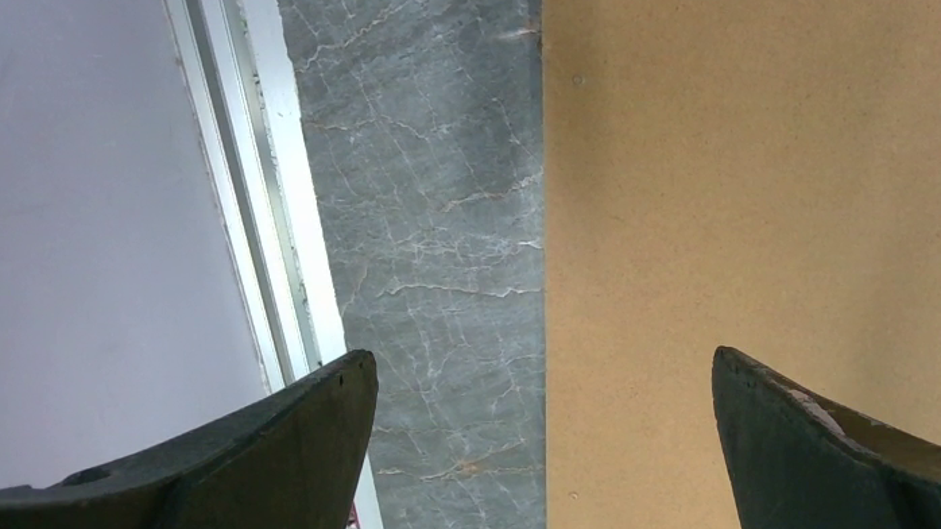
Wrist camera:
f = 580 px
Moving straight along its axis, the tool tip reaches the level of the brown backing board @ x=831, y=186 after 8 cm.
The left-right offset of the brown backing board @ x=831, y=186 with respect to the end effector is 11 cm to the right.
